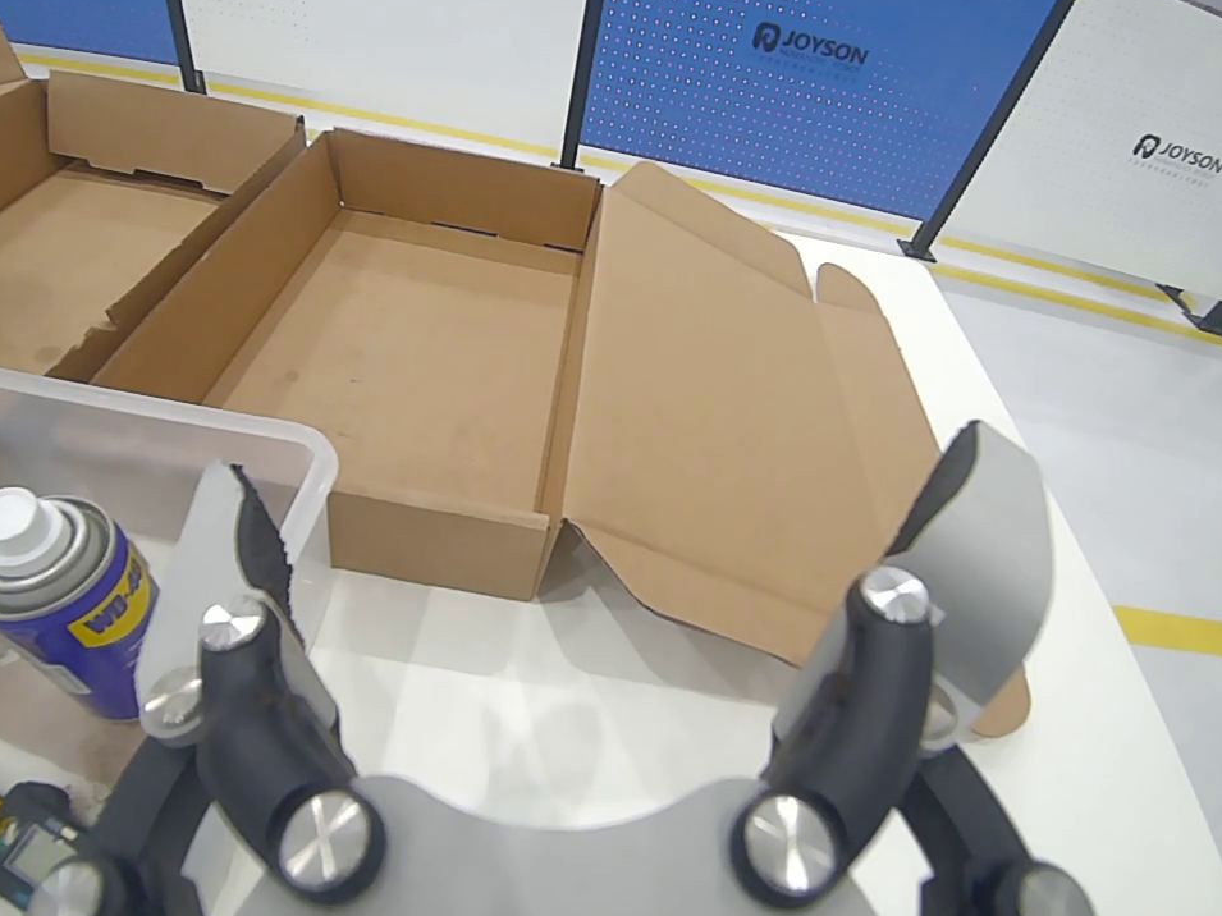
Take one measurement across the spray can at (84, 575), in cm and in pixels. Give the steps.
True size ≈ 4.5 cm
Endpoints: (20, 651), (122, 532)
Size in pixels = √((122 − 20)² + (651 − 532)²) = 157 px
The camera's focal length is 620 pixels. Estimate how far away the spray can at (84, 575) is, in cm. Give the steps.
Distance = focal length × true size / size in pixels = 620 × 4.5 / 157 = 17.8 cm
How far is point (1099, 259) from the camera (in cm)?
238.6
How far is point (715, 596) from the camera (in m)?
0.25
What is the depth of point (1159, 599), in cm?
138.1
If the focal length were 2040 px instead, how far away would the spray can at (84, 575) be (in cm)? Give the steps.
Distance = focal length × true size / size in pixels = 2040 × 4.5 / 157 = 58.5 cm
